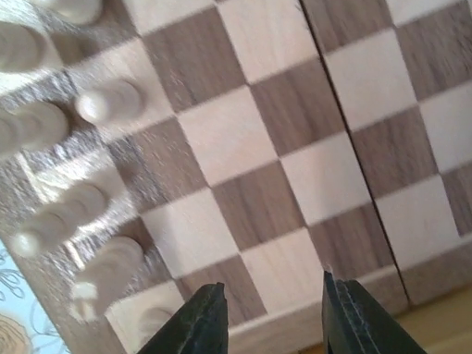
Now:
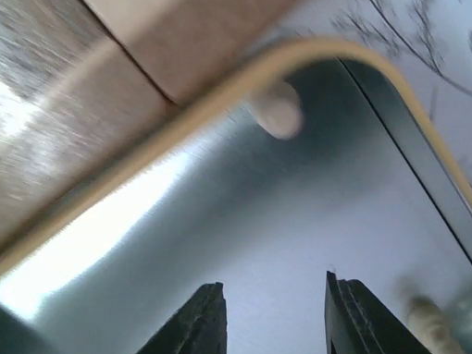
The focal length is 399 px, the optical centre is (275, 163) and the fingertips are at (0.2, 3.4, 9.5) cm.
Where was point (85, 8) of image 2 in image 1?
[389, 248]
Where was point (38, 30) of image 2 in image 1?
[358, 252]
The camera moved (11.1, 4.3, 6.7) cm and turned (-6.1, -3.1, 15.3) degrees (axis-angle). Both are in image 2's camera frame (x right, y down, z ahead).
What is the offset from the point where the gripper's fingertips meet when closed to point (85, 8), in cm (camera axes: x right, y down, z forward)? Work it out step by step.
Same point in image 1: (389, 248)
Lens distortion: small
Without the rotation = (389, 248) rotated by (6.1, 3.1, -15.3) degrees = (424, 170)
Shift in x = 424 - 85 = 339 px
Pixels from centre = 424 - 275 = 149 px
Depth = (focal length * move right - pixels from centre * move ahead) / shift = (399 * 11.1 - 149 * 6.7) / 339 = (4428.9 - 998.3) / 339 = 3430.6 / 339 = 10.1 cm
Right of the camera = (x - centre x) * depth / focal length = (85 - 275) * 10.1 / 399 = -4.8 cm
Down from the camera = (y - centre y) * depth / focal length = (8 - 163) * 10.1 / 399 = -3.9 cm
From the fingertips = (right, down, depth) - fingertips = (-4.8, -3.9, 10.1) - (0.2, 3.4, 9.5) = (-5.0, -7.3, 0.6) cm
Between the fingers? no
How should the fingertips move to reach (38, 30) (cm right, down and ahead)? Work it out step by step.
Same point in image 1: (358, 252)
Lens distortion: small
Without the rotation = (358, 252) rotated by (6.1, 3.1, -15.3) degrees = (394, 182)
Shift in x = 394 - 38 = 356 px
Pixels from centre = 394 - 275 = 119 px
Depth = (focal length * move right - pixels from centre * move ahead) / shift = (399 * 11.1 - 119 * 6.7) / 356 = (4428.9 - 797.3) / 356 = 3631.6 / 356 = 10.2 cm
Right of the camera = (x - centre x) * depth / focal length = (38 - 275) * 10.2 / 399 = -6.1 cm
Down from the camera = (y - centre y) * depth / focal length = (30 - 163) * 10.2 / 399 = -3.4 cm
From the fingertips = (right, down, depth) - fingertips = (-6.1, -3.4, 10.2) - (0.2, 3.4, 9.5) = (-6.3, -6.8, 0.7) cm
Between the fingers? no
